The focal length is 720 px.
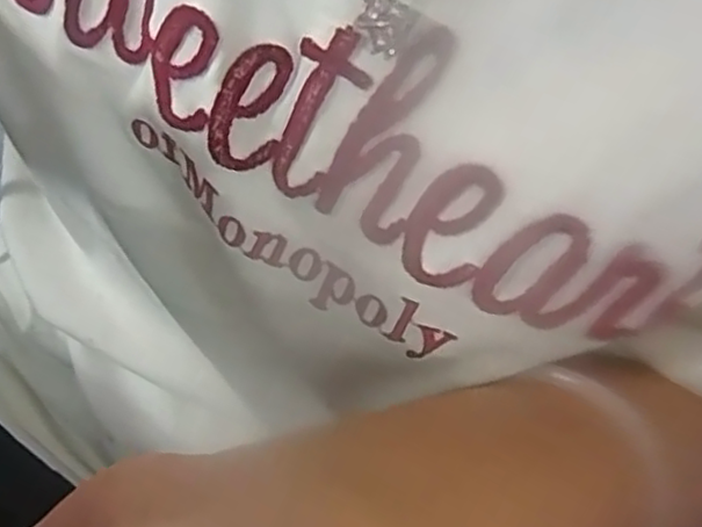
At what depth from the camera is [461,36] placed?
0.539 ft

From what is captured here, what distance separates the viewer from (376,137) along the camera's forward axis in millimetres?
177

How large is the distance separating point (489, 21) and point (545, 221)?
42 mm

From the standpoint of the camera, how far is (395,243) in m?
0.182

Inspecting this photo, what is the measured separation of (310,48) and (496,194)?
0.053m

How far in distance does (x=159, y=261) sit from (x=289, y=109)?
0.076m

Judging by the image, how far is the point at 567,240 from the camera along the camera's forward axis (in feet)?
0.540

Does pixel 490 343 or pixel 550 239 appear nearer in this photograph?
pixel 550 239

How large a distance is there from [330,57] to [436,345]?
75 millimetres

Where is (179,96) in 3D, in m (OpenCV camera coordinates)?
(-0.042, -0.040, 0.175)

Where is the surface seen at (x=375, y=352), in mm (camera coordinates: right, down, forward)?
(6, 25, 202)

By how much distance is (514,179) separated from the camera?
16.5 cm

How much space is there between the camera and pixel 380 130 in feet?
0.578

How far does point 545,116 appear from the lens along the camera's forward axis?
160mm

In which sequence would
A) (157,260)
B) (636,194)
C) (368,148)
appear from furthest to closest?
1. (157,260)
2. (368,148)
3. (636,194)

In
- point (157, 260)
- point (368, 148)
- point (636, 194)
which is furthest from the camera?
point (157, 260)

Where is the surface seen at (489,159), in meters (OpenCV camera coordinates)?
(0.028, -0.021, 0.167)

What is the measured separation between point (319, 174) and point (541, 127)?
50 mm

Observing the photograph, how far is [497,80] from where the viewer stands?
0.535 ft

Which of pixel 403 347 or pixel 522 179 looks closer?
pixel 522 179

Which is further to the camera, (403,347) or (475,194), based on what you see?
(403,347)

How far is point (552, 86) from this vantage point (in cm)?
15.8

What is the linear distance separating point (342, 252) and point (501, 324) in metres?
0.042
